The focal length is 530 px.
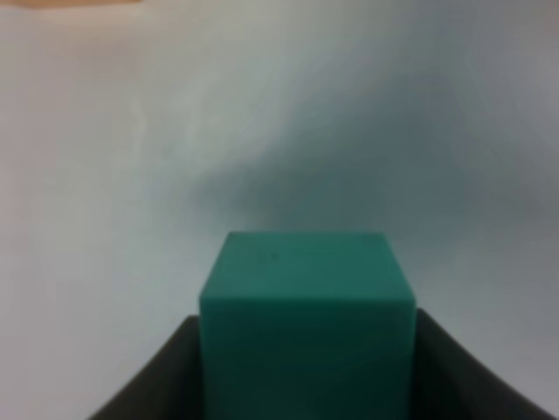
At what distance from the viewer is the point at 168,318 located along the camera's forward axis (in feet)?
0.733

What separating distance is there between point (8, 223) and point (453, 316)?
0.607 feet

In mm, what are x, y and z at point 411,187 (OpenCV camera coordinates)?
(51, -9, 208)

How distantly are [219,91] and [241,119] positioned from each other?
0.044ft

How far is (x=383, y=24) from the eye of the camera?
0.197 meters

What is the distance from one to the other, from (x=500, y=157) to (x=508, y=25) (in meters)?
0.047

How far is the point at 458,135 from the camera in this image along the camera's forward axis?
20.2cm

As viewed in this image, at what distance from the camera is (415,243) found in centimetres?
21.2

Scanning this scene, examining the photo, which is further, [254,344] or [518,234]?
[518,234]

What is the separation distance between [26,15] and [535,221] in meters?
0.207

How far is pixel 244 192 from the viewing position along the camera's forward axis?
212 millimetres

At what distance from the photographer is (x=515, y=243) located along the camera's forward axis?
0.683 ft

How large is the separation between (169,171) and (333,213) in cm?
6.7

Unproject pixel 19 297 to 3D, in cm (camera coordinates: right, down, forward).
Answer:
(-11.0, 3.6, 22.6)

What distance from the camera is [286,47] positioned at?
0.201 metres

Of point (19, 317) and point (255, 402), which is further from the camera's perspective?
point (19, 317)

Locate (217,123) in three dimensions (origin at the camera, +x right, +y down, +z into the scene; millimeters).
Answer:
(-25, -34, 207)

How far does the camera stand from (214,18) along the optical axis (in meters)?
0.200

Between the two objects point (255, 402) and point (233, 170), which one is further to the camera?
point (233, 170)

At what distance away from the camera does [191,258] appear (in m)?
0.218
